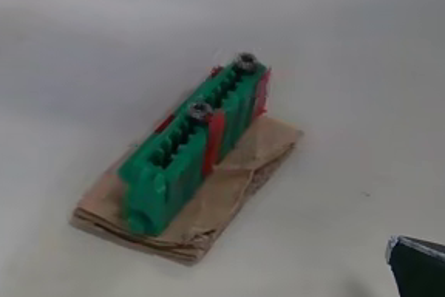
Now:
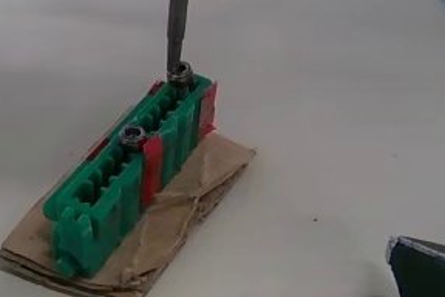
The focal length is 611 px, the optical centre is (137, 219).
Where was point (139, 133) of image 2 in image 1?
[205, 109]
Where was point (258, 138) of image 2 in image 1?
[302, 120]
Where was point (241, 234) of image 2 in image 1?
[291, 203]
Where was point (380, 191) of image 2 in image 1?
[415, 168]
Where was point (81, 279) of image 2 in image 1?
[148, 236]
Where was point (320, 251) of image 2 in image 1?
[363, 219]
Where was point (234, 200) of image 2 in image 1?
[282, 173]
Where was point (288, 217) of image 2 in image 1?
[332, 189]
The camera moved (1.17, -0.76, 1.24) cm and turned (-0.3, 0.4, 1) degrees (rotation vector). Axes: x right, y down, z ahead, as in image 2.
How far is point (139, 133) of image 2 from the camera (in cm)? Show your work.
Match in image 1: (205, 109)
Lens distortion: small
With the camera's turn undone = (205, 109) rotated by (0.3, -0.4, -1) degrees = (199, 105)
Disparity in x = 199 - 139 = 60 px
Pixels from centre = 199 - 137 = 62 px
Depth = (focal length * move right - pixels from centre * move ahead) / disparity = (611 * 1.17 - 62 * 1.24) / 60 = (714.87 - 76.88) / 60 = 637.99 / 60 = 10.6 cm
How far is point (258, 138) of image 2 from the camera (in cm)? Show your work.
Match in image 1: (302, 120)
Lens distortion: small
With the camera's turn undone = (302, 120) rotated by (0.3, -0.4, -1) degrees = (296, 114)
Disparity in x = 296 - 258 = 38 px
Pixels from centre = 296 - 137 = 159 px
Depth = (focal length * move right - pixels from centre * move ahead) / disparity = (611 * 1.17 - 159 * 1.24) / 38 = (714.87 - 197.16) / 38 = 517.71 / 38 = 13.6 cm
